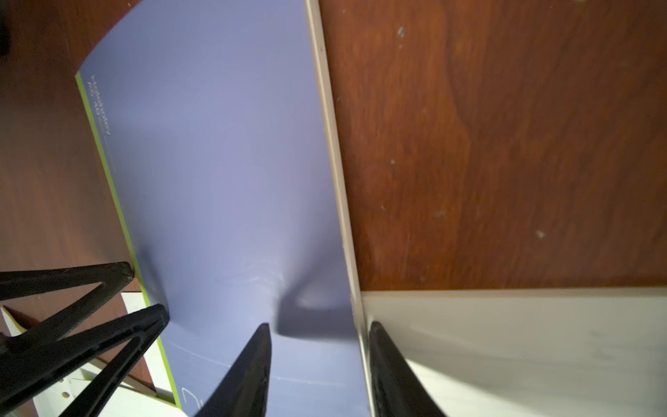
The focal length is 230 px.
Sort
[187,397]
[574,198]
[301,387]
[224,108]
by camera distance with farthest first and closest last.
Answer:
[187,397] → [301,387] → [224,108] → [574,198]

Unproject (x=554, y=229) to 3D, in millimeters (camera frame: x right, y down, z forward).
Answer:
(69, 6, 70)

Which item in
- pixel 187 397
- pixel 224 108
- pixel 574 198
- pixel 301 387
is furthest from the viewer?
pixel 187 397

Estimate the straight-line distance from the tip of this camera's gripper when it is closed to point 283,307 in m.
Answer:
0.027

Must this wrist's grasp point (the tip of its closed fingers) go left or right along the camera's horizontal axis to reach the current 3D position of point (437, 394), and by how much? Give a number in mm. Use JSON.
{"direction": "right", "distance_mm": 45}

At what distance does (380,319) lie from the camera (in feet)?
0.322

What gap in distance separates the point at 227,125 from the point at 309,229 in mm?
52

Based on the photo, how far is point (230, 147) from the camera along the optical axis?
3.88 inches

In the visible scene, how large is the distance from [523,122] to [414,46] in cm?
3.8

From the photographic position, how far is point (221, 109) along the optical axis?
0.096 meters

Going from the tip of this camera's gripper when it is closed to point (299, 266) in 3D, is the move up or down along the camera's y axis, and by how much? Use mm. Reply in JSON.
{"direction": "up", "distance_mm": 26}

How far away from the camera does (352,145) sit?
8.7 cm

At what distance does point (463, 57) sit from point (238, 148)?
0.085 meters

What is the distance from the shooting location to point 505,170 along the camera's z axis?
0.071 meters

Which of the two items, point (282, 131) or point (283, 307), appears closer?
point (282, 131)

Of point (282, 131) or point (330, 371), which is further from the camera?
point (330, 371)

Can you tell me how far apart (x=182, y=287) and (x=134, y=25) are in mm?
125

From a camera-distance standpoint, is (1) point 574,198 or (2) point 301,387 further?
(2) point 301,387

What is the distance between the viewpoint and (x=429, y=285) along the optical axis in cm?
8.8

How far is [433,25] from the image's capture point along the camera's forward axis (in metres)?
0.070

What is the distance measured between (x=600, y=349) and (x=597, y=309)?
1.3 cm

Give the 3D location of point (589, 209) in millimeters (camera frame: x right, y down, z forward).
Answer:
(75, 1, 66)

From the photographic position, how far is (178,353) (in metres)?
0.158

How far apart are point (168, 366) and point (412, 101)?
0.722ft

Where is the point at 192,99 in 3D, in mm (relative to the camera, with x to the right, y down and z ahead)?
(-58, -43, 100)

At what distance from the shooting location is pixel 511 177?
71 millimetres

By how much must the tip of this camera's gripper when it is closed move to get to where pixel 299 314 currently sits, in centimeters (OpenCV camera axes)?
(-1.3, -0.4, 1.4)
